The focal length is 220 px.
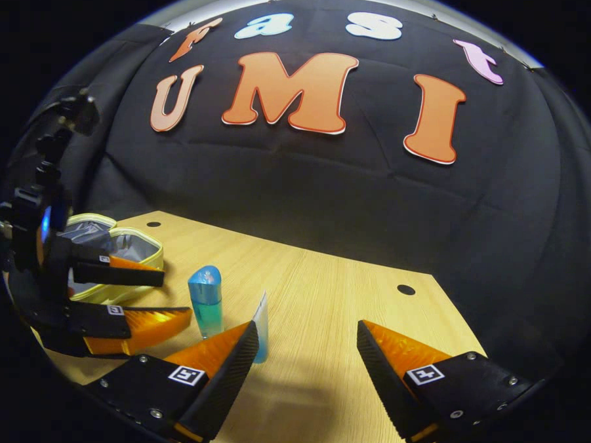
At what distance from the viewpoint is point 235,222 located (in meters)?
0.676

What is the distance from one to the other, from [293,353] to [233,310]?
0.141 meters

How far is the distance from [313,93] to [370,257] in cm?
55.5

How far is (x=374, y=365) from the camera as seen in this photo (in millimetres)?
88

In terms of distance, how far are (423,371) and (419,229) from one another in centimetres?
55.4

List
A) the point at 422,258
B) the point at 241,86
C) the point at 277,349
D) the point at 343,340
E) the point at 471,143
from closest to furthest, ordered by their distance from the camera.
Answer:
the point at 277,349 < the point at 343,340 < the point at 471,143 < the point at 241,86 < the point at 422,258

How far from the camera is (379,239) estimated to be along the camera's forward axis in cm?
57.1

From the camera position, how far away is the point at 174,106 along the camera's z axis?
1.836 feet

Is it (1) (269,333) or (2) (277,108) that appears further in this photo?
(2) (277,108)

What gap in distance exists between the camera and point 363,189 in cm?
52.4

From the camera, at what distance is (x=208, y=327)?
0.231 metres

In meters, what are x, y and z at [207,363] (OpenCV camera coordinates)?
(-0.047, 0.083, 0.079)

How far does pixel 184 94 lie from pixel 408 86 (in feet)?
2.331

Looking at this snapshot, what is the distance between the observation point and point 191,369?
0.064m

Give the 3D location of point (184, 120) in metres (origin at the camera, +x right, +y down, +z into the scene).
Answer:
(-0.381, -0.397, 0.569)

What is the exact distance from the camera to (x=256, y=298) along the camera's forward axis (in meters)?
0.383

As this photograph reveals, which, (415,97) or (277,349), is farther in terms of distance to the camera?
(415,97)

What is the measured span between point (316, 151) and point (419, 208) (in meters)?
0.325

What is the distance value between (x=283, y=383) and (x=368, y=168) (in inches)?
21.08

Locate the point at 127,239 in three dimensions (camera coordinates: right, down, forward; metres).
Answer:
(-0.437, 0.045, 0.415)

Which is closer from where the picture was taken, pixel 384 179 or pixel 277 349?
pixel 277 349

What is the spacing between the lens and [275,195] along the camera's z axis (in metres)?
0.598

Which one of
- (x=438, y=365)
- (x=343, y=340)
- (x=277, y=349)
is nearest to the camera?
(x=438, y=365)
